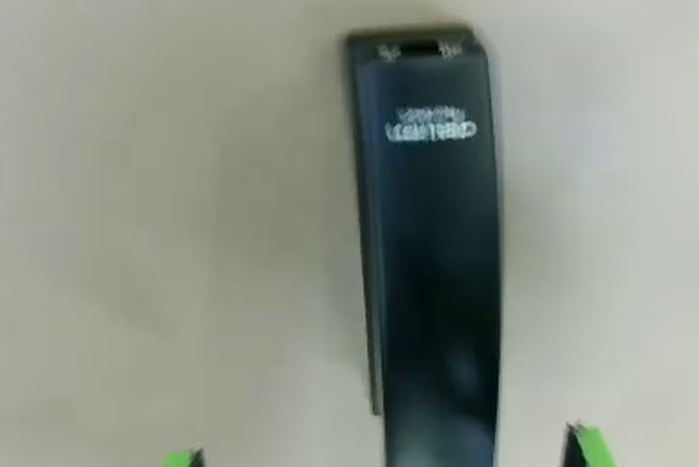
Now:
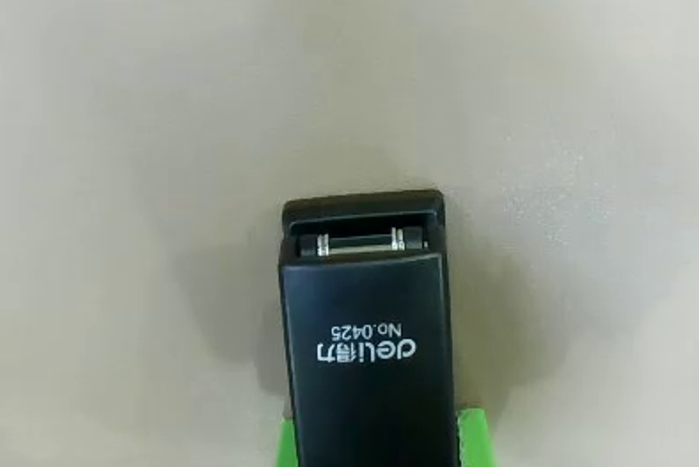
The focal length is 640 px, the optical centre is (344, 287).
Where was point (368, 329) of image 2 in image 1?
[433, 112]
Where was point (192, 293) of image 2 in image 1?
[261, 132]
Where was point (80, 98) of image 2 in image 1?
out of view
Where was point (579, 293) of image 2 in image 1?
[587, 102]
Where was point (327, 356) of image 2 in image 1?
[398, 139]
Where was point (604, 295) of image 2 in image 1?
[607, 103]
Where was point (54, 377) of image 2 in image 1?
[134, 233]
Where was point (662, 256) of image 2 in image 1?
[652, 67]
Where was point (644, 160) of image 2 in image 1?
out of view
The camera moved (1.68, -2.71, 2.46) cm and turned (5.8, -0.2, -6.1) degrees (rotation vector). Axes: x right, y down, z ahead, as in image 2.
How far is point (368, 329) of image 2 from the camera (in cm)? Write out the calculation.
Match in image 1: (433, 112)
Lens distortion: small
Corrected for the turn = (433, 112) rotated by (-5.8, 0.2, 6.1) degrees = (448, 190)
Disparity in y = 190 - 329 = -139 px
Pixels from centre = 190 - 287 = -97 px
Depth = (focal length * move down - pixels from centre * move ahead) / disparity = (640 * (-2.71) - (-97) * 2.46) / (-139) = (-1734.4 - (-238.62)) / (-139) = -1495.78 / (-139) = 10.8 cm
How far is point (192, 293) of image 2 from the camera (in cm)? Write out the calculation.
Match in image 1: (261, 132)
Lens distortion: small
Corrected for the turn = (261, 132) rotated by (-5.8, 0.2, 6.1) degrees = (278, 192)
Disparity in y = 192 - 293 = -101 px
Pixels from centre = 192 - 287 = -95 px
Depth = (focal length * move down - pixels from centre * move ahead) / disparity = (640 * (-2.71) - (-95) * 2.46) / (-101) = (-1734.4 - (-233.7)) / (-101) = -1500.7 / (-101) = 14.9 cm
